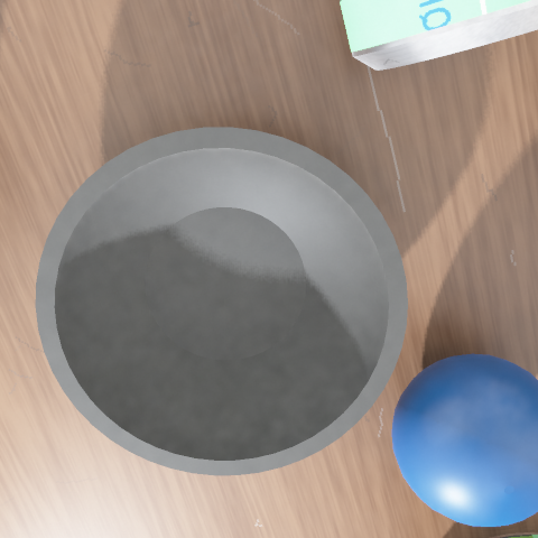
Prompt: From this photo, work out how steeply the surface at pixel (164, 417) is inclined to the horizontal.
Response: 56°

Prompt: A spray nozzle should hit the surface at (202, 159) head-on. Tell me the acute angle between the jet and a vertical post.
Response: 56°

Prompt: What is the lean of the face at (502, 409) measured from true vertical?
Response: 40°

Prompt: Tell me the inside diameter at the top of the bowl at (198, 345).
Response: 0.079m

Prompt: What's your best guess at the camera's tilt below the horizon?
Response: 73°

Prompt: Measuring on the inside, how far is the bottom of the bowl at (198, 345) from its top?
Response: 0.022m

